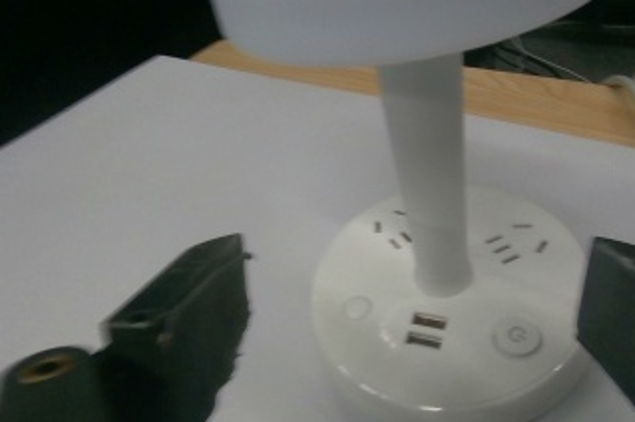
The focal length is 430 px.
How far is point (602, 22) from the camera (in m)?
1.596
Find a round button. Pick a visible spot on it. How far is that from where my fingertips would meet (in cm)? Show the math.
Where the fingertips would meet: pixel (403, 263), depth ≈ 11.2 cm
Round button: pixel (518, 339), depth ≈ 15.3 cm
Forward = object depth − fingertip depth = 15.3 − 11.2 = 4.1 cm
Right of the fingertips ≈ 4.4 cm
Down from the fingertips ≈ 2.9 cm
Distance = √(forward² + right² + down²) = √(4.1² + 4.4² + 2.9²) = 6.7 cm
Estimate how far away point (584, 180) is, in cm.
24.3
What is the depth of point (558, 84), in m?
0.350
